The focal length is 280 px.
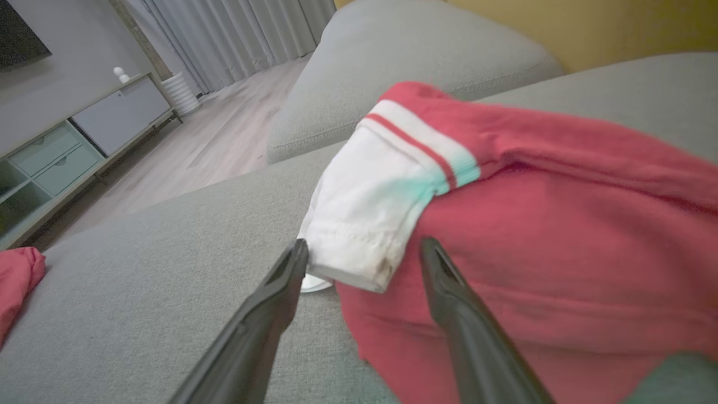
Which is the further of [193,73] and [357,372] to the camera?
[193,73]

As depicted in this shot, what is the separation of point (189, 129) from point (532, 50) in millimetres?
2648

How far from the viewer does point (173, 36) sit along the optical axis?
2.999m

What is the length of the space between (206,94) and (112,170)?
1.650 m

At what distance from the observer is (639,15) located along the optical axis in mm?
332

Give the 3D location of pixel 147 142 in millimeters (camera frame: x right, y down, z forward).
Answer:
(-2007, -781, 2564)

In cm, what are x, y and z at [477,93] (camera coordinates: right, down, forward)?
(18.4, -20.5, 43.0)

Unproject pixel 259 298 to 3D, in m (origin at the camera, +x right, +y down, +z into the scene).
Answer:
(-0.029, 0.021, 0.079)

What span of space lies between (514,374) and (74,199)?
283.7 cm

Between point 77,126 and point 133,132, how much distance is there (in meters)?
0.392

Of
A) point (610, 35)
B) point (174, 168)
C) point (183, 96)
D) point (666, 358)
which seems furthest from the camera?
point (183, 96)

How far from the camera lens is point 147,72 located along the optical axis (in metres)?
2.316

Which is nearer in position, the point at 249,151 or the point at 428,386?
the point at 428,386

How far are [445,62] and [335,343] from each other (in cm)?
50.1

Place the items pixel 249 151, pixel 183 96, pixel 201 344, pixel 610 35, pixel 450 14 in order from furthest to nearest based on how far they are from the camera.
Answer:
1. pixel 183 96
2. pixel 249 151
3. pixel 450 14
4. pixel 610 35
5. pixel 201 344

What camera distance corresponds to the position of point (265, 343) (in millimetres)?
71

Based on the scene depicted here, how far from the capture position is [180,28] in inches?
116.53

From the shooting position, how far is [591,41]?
1.290 feet

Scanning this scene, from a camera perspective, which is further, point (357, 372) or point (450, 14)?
point (450, 14)

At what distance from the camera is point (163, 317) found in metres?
0.199

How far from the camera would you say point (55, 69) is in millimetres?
1924

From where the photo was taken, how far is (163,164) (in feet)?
6.156

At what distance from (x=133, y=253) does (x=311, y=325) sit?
0.255 metres
